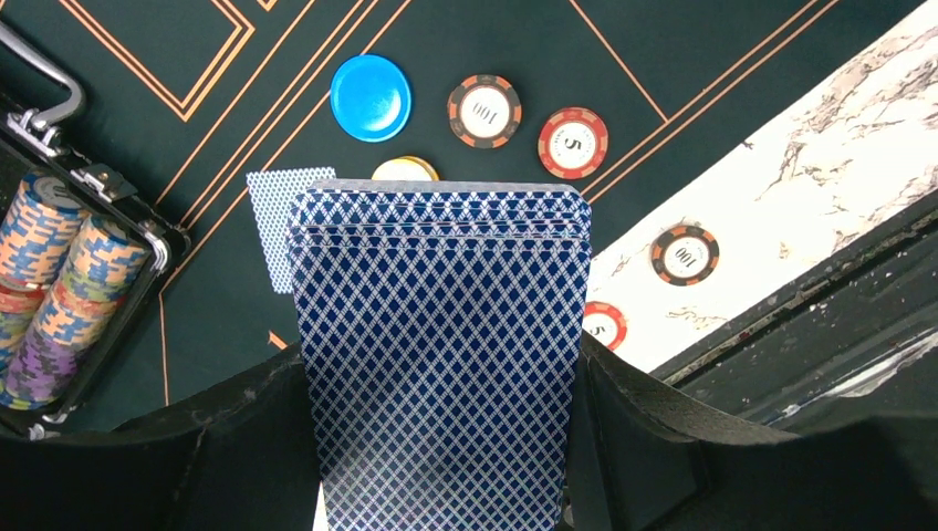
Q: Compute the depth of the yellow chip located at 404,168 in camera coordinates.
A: 291 mm or so.
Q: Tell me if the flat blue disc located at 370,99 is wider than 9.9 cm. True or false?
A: false
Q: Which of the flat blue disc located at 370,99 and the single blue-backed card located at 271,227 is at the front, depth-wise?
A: Going with the flat blue disc.
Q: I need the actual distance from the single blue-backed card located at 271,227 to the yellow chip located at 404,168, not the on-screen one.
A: Straight line: 111 mm.
